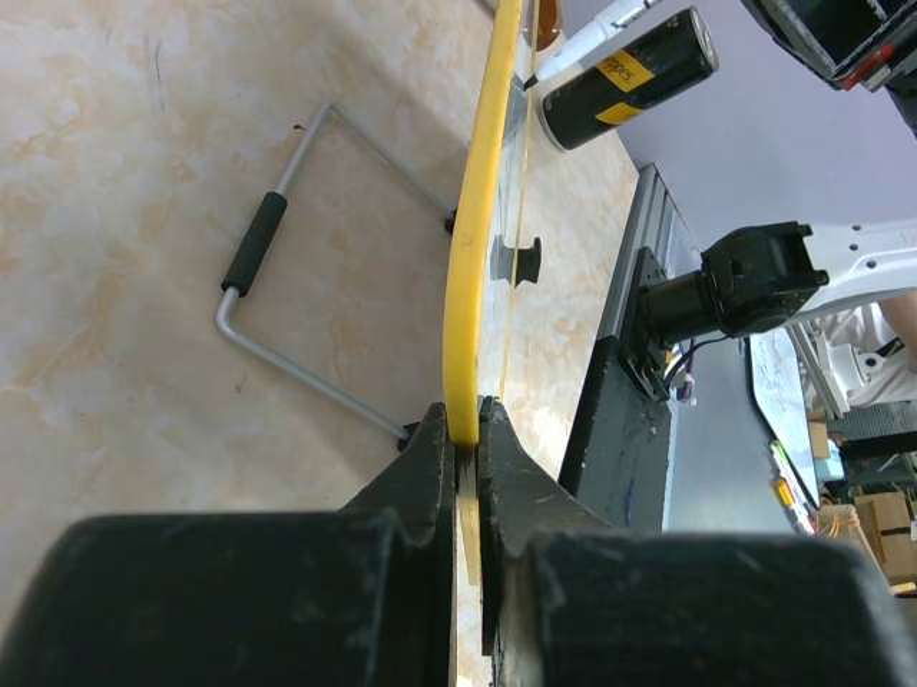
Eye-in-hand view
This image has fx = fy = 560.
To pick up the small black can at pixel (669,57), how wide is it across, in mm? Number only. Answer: 55
